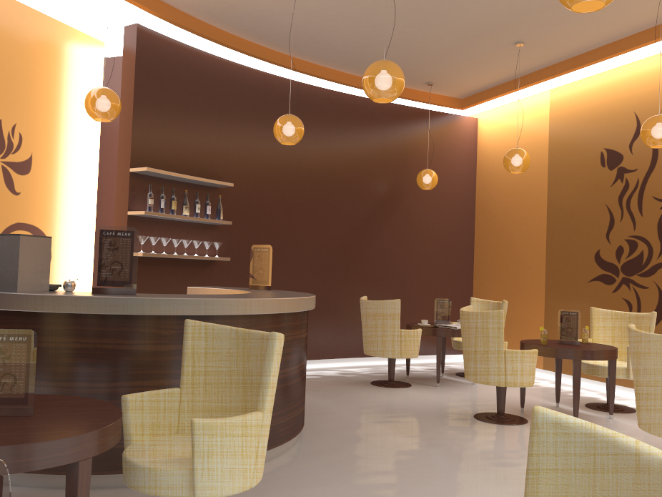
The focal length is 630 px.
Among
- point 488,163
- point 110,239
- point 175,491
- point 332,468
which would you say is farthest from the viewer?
point 488,163

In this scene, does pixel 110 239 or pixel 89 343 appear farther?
pixel 110 239

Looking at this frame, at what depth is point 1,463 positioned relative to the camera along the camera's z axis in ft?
2.77

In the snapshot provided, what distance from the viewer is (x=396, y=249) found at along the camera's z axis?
9.30 m

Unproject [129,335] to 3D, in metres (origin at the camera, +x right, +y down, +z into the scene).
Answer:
(-1.16, 0.50, 3.63)

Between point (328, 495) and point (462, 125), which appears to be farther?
point (462, 125)

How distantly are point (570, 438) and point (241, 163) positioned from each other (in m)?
6.84

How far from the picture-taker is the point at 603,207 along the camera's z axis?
306 inches

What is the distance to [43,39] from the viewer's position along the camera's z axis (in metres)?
6.38

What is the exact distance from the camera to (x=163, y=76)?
270 inches

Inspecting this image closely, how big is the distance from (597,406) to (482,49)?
4.22 meters

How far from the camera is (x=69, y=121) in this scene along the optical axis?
265 inches

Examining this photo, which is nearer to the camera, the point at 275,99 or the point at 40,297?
the point at 40,297

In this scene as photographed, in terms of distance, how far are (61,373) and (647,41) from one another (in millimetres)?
6552

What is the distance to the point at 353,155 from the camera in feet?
29.3

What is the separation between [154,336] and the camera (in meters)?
3.68

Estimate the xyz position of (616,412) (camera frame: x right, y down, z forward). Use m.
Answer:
(2.83, 1.62, 6.35)

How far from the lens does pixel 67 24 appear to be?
6.87 m

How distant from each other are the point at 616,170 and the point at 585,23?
183 cm

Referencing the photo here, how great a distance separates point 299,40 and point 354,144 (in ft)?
6.29

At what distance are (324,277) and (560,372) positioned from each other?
3336 mm

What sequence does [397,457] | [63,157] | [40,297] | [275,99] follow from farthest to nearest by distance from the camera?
[275,99] → [63,157] → [397,457] → [40,297]

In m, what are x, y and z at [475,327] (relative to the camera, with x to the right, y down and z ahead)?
(1.28, 0.70, 5.67)
